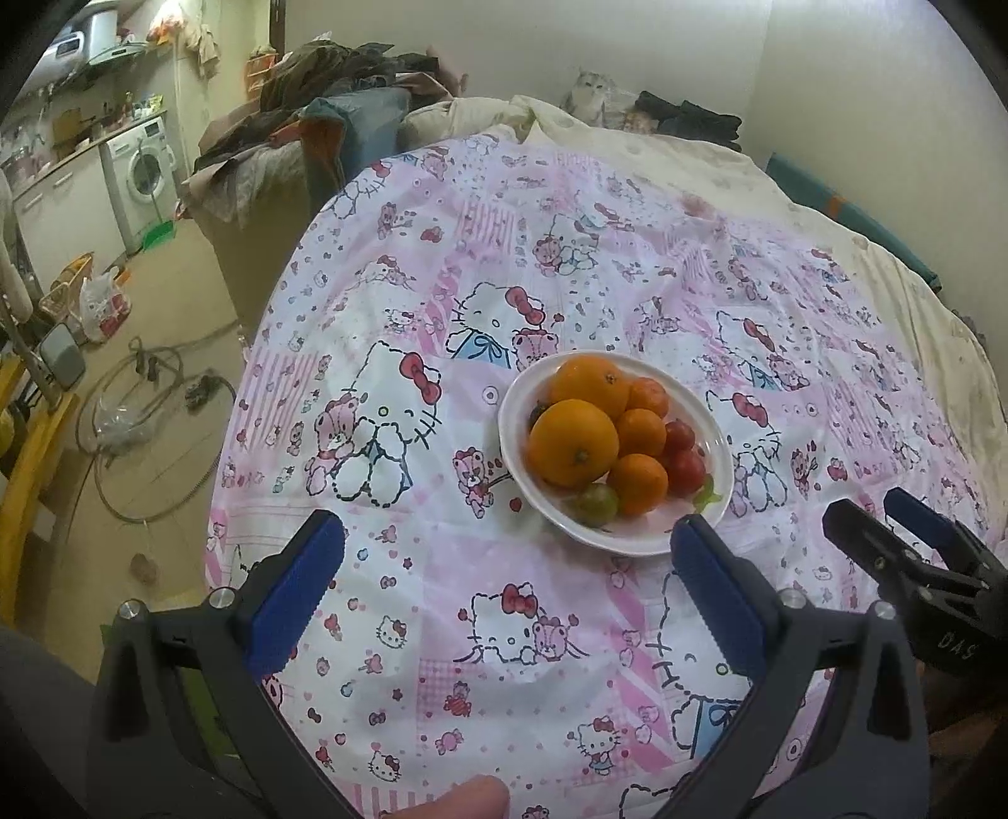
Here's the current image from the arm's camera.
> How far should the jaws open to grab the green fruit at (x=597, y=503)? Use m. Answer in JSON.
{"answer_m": 0.033}
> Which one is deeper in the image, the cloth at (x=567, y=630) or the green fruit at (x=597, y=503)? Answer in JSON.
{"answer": "green fruit"}
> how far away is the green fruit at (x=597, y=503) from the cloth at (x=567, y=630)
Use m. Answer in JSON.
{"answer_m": 0.086}
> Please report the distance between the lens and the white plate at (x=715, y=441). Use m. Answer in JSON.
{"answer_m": 0.302}
